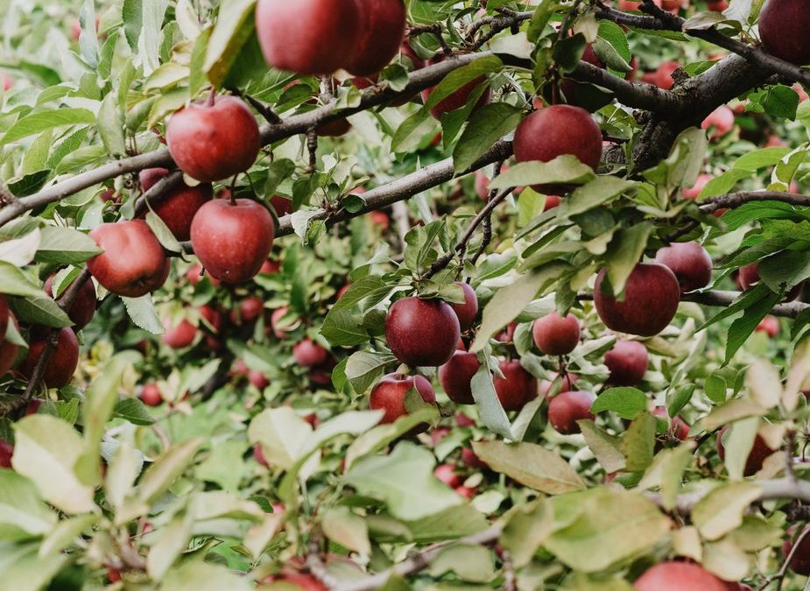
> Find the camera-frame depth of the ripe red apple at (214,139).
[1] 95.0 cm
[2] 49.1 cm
[1]
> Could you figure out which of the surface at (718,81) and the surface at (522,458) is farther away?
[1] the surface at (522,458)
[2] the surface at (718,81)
[2]
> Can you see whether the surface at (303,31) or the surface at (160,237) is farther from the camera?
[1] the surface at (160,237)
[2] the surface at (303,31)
[1]
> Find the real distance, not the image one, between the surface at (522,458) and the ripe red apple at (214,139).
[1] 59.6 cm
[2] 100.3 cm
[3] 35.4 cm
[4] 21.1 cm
[3]
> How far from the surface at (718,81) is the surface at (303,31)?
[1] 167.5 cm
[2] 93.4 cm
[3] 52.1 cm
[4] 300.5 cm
[3]
